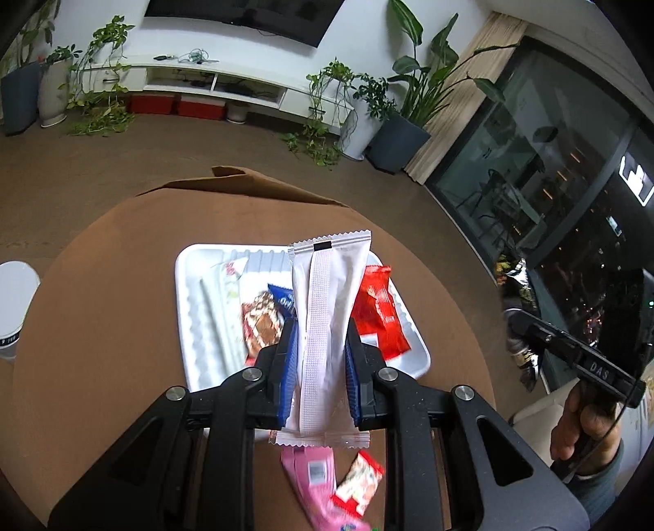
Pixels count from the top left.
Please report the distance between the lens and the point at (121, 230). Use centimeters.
~25 cm
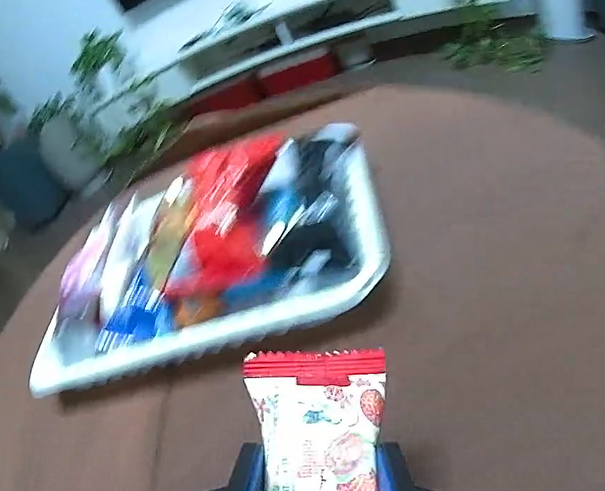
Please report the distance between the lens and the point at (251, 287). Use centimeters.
~24 cm
